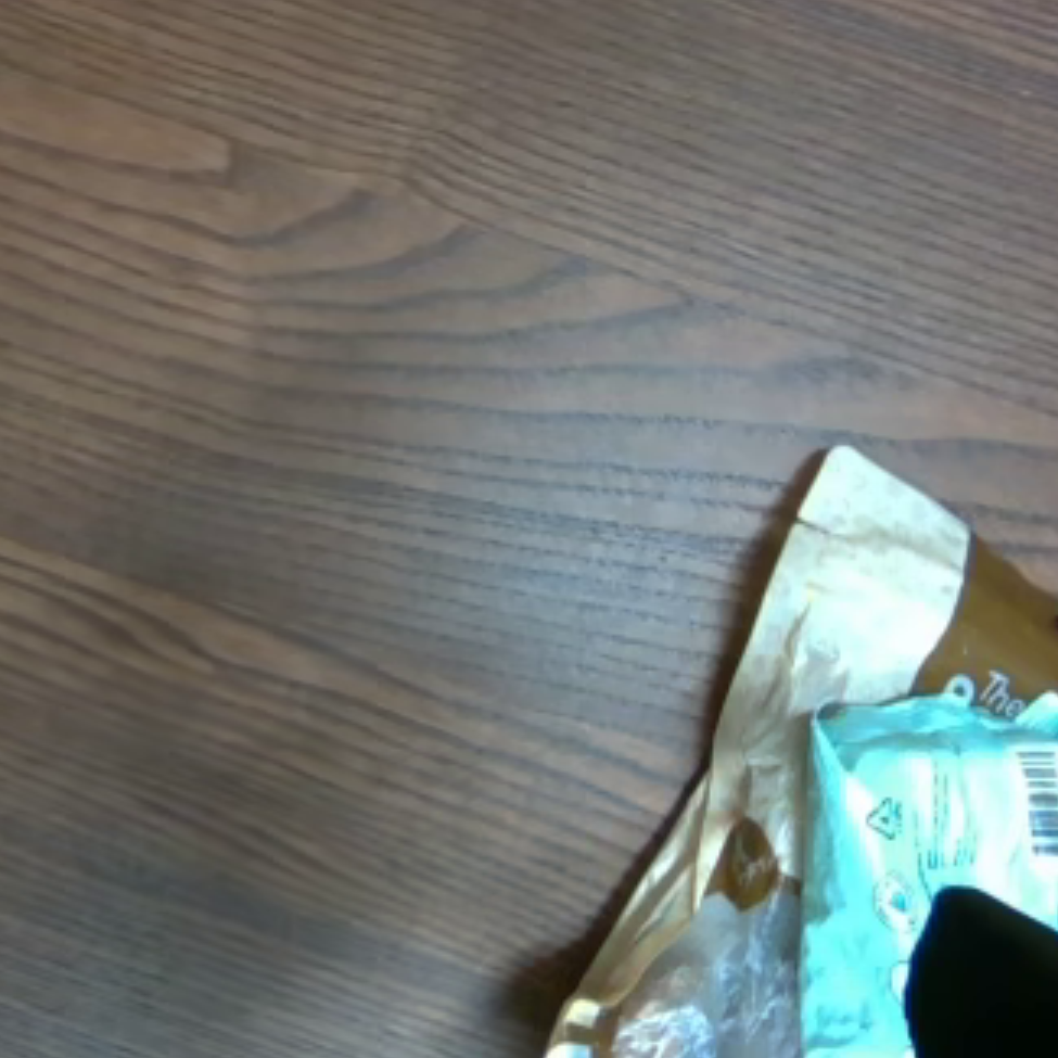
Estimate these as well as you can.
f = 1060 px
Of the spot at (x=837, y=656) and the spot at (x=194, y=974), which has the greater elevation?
the spot at (x=837, y=656)
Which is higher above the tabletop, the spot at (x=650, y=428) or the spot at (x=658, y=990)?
the spot at (x=658, y=990)
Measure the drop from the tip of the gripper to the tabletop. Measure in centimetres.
19.3 cm
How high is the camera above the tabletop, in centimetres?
28.9 cm
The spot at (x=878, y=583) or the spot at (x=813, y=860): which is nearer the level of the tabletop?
the spot at (x=878, y=583)
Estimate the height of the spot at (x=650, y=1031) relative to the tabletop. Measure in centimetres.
3.8 cm
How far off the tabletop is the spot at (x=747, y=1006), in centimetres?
3.7 cm
